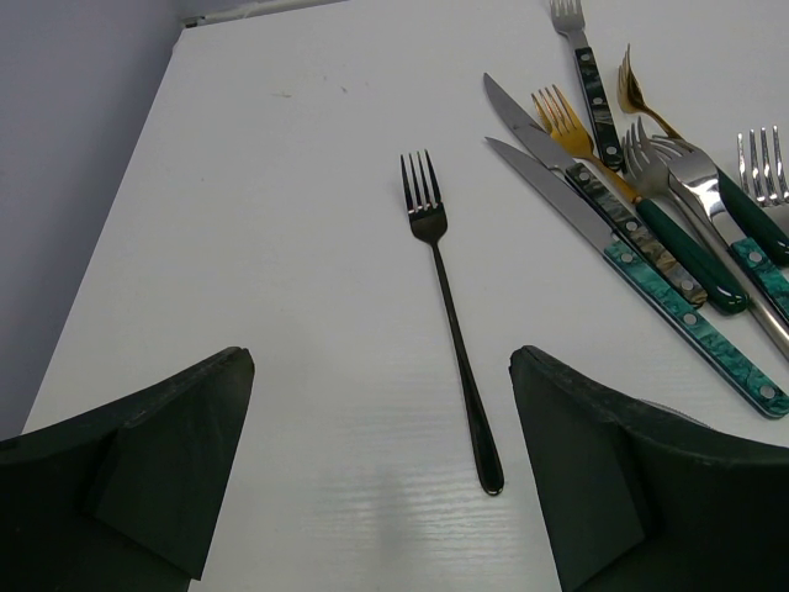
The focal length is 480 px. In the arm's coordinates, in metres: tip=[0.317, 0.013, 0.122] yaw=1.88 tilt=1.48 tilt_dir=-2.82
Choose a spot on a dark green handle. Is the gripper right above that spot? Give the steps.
Dark green handle: pixel (727, 295)
Spot straight below the gripper: (427, 455)
Gap right in the picture ≈ 0.158 m
Gap up in the picture ≈ 0.067 m
Picture right, in the arm's axes = (cos(yaw), sin(yaw)) = (cos(1.88), sin(1.88)) = (-0.304, 0.953)
Picture up, in the arm's axes = (-sin(yaw), cos(yaw)) = (-0.953, -0.304)
Move = gap right * picture right + gap up * picture up = 0.158 * (-0.304, 0.953) + 0.067 * (-0.953, -0.304) = (-0.112, 0.130) m
New position = tip + move = (0.317, 0.013) + (-0.112, 0.130) = (0.205, 0.143) m
Length of the move = sqrt((-0.112)^2 + 0.130^2) = 0.172 m
Lined up (within 0.02 m)? 0.172 >= 0.02, so no
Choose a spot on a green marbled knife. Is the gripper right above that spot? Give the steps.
Green marbled knife: pixel (730, 363)
Spot straight below the gripper: (427, 455)
Gap right in the picture ≈ 0.149 m
Gap up in the picture ≈ 0.032 m
Picture right, in the arm's axes = (cos(yaw), sin(yaw)) = (cos(1.88), sin(1.88)) = (-0.304, 0.953)
Picture up, in the arm's axes = (-sin(yaw), cos(yaw)) = (-0.953, -0.304)
Move = gap right * picture right + gap up * picture up = 0.149 * (-0.304, 0.953) + 0.032 * (-0.953, -0.304) = (-0.076, 0.132) m
New position = tip + move = (0.317, 0.013) + (-0.076, 0.132) = (0.241, 0.145) m
Length of the move = sqrt((-0.076)^2 + 0.132^2) = 0.152 m
Lined up (within 0.02 m)? 0.152 >= 0.02, so no
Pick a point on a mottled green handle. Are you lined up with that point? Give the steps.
Mottled green handle: pixel (748, 381)
Spot straight below the gripper: (427, 455)
Gap right in the picture ≈ 0.153 m
Gap up in the picture ≈ 0.022 m
Picture right, in the arm's axes = (cos(yaw), sin(yaw)) = (cos(1.88), sin(1.88)) = (-0.304, 0.953)
Picture up, in the arm's axes = (-sin(yaw), cos(yaw)) = (-0.953, -0.304)
Move = gap right * picture right + gap up * picture up = 0.153 * (-0.304, 0.953) + 0.022 * (-0.953, -0.304) = (-0.067, 0.139) m
New position = tip + move = (0.317, 0.013) + (-0.067, 0.139) = (0.250, 0.152) m
Length of the move = sqrt((-0.067)^2 + 0.139^2) = 0.154 m
Lined up (within 0.02 m)? 0.154 >= 0.02, so no
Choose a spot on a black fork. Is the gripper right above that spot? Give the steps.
Black fork: pixel (425, 209)
Spot straight below the gripper: (427, 455)
Gap right in the picture ≈ 0.006 m
Gap up in the picture ≈ 0.154 m
Picture right, in the arm's axes = (cos(yaw), sin(yaw)) = (cos(1.88), sin(1.88)) = (-0.304, 0.953)
Picture up, in the arm's axes = (-sin(yaw), cos(yaw)) = (-0.953, -0.304)
Move = gap right * picture right + gap up * picture up = 0.006 * (-0.304, 0.953) + 0.154 * (-0.953, -0.304) = (-0.149, -0.041) m
New position = tip + move = (0.317, 0.013) + (-0.149, -0.041) = (0.168, -0.028) m
Length of the move = sqrt((-0.149)^2 + (-0.041)^2) = 0.155 m
Lined up (within 0.02 m)? 0.155 >= 0.02, so no
